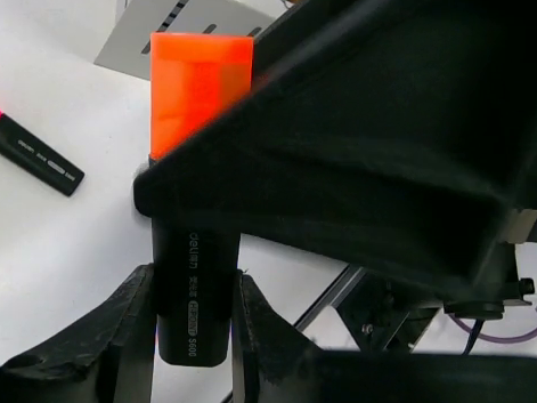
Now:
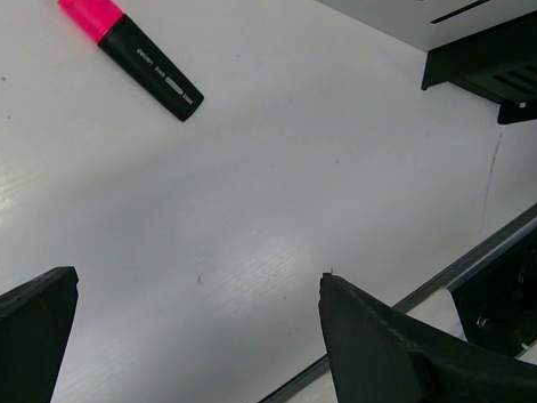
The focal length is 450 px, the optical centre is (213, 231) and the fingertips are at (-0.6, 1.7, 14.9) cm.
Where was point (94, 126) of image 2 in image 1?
out of view
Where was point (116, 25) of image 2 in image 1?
out of view
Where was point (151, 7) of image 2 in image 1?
[27, 105]
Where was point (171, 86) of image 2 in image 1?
[53, 167]
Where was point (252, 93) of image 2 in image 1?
[127, 165]
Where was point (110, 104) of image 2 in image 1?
out of view
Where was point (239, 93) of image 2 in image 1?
[116, 166]
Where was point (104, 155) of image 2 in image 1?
out of view
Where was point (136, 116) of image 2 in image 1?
[25, 197]
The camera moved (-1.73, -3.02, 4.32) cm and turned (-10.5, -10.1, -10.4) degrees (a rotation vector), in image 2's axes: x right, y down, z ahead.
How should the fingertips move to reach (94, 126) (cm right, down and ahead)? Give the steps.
In image 1: out of view, so can't triangulate
Depth by eye ≈ 28.8 cm
Right of the camera = (x - centre x) · depth / focal length = (94 - 213) · 28.8 / 450 = -7.6 cm
Down from the camera = (y - centre y) · depth / focal length = (126 - 231) · 28.8 / 450 = -6.7 cm
Offset = (right, down, depth) - fingertips = (-7.6, -6.7, 28.8) - (-0.6, 1.7, 14.9) = (-7.0, -8.4, 13.9) cm
Is that point where the fingertips would close? no
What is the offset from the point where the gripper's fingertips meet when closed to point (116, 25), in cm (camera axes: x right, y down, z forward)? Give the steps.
In image 1: out of view, so can't triangulate
Depth by eye ≈ 27.5 cm
Right of the camera = (x - centre x) · depth / focal length = (116 - 213) · 27.5 / 450 = -5.9 cm
Down from the camera = (y - centre y) · depth / focal length = (25 - 231) · 27.5 / 450 = -12.6 cm
Offset = (right, down, depth) - fingertips = (-5.9, -12.6, 27.5) - (-0.6, 1.7, 14.9) = (-5.3, -14.3, 12.6) cm
Is that point where the fingertips would close? no
